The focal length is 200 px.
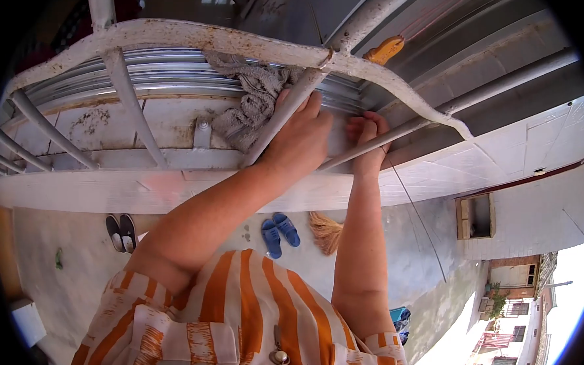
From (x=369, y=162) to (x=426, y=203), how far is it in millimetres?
2349

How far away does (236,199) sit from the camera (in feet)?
0.76

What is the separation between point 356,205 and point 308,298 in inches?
6.39

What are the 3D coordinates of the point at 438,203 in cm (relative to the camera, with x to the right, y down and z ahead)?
(203.0, 27.7, 225.6)

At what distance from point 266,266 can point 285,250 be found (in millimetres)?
1021

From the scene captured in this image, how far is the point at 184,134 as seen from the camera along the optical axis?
251mm

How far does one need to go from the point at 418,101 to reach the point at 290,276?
13.32 inches

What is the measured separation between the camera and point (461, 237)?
2.52 m

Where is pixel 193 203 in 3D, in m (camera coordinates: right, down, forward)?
(-0.123, 0.025, 0.229)

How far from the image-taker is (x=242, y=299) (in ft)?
0.60

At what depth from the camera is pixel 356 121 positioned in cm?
35.4

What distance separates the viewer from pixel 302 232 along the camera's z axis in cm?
140.3

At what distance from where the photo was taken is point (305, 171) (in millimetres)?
262

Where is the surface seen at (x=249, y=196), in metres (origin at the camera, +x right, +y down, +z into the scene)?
(-0.051, 0.016, 0.237)

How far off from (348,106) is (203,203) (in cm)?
30.9

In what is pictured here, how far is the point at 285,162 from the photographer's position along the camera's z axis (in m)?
0.25

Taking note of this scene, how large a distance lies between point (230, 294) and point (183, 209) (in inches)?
4.61

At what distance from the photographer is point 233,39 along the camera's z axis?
0.24 meters
